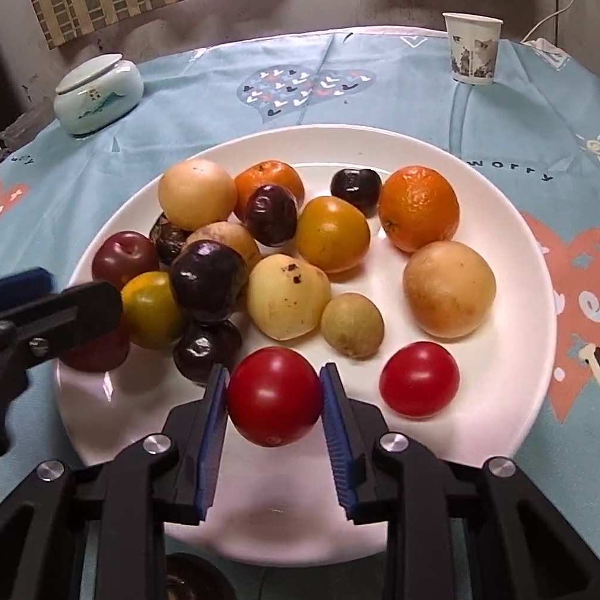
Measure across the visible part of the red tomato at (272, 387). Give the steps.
True span ~ 3.1 cm
Edges: (264, 347), (284, 445)
Apparent span = sqrt((284 - 264)**2 + (445 - 347)**2) = 100 px
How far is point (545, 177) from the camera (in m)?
0.22
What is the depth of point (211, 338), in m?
0.16
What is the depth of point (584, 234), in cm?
17.7
